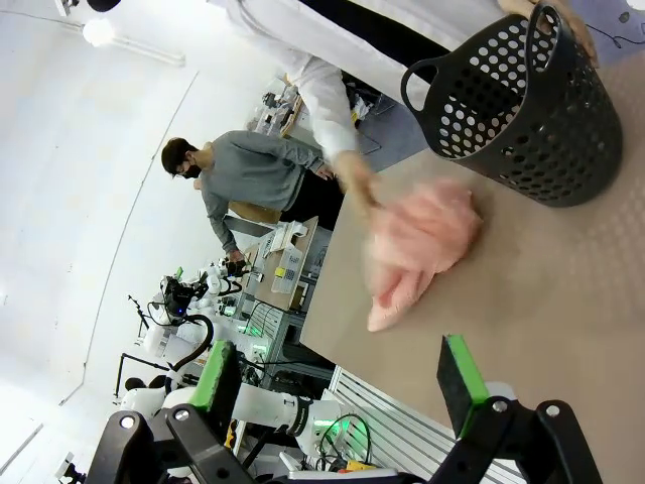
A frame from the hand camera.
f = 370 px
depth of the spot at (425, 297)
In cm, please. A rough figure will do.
The camera is 70cm from the spot at (425, 297).
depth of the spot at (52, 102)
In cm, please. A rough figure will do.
The camera is 346cm from the spot at (52, 102).
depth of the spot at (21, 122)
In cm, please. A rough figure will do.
The camera is 329cm from the spot at (21, 122).
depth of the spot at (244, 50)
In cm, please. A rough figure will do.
The camera is 395cm from the spot at (244, 50).
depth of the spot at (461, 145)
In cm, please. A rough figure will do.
The camera is 47cm from the spot at (461, 145).
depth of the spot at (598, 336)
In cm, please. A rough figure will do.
The camera is 33cm from the spot at (598, 336).
